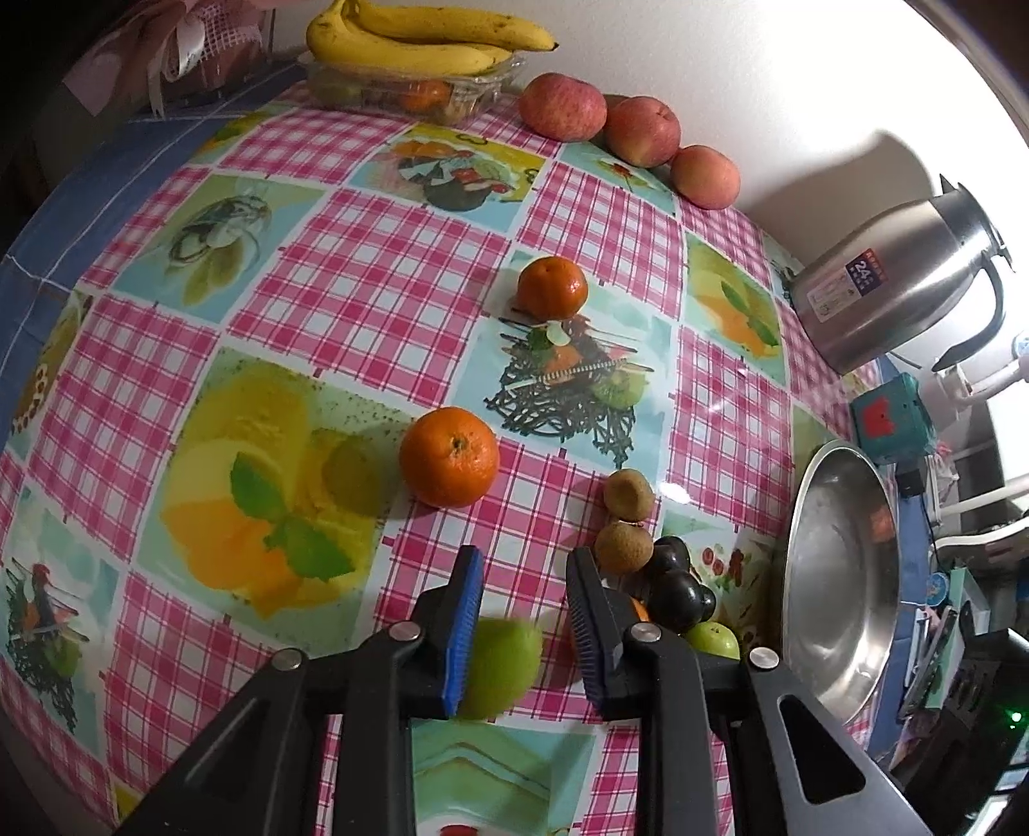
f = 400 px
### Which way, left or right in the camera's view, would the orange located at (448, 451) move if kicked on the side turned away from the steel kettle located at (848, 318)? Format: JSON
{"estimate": "right"}

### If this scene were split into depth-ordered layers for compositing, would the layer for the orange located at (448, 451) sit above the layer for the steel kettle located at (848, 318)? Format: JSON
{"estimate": "yes"}

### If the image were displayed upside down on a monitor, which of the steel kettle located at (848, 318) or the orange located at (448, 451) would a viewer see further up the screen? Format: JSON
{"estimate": "the orange"}

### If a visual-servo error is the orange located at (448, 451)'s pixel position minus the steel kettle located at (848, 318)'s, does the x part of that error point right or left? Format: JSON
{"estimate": "left"}

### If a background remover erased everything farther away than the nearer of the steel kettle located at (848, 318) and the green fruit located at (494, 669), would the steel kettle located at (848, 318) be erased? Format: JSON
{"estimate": "yes"}

